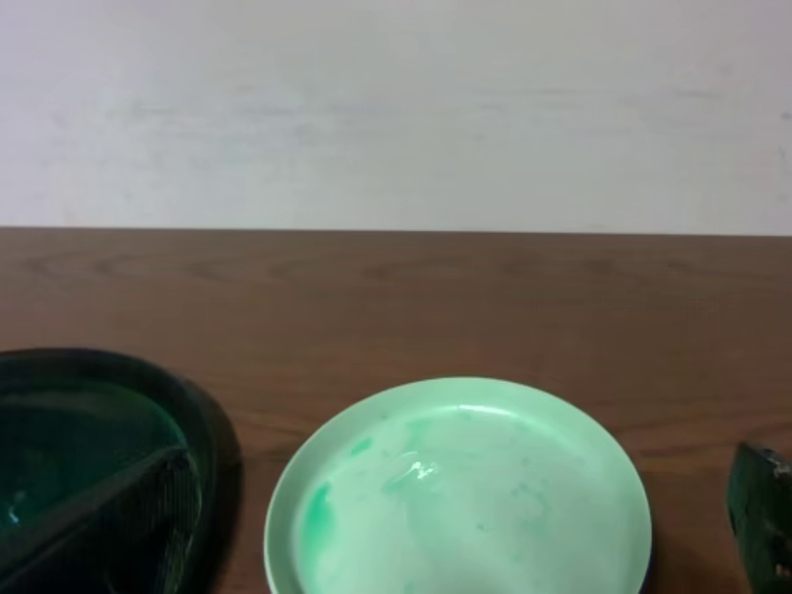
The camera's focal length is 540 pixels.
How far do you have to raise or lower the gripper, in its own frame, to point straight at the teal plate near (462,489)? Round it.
15 centimeters down

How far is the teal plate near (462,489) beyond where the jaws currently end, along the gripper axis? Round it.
15 centimeters

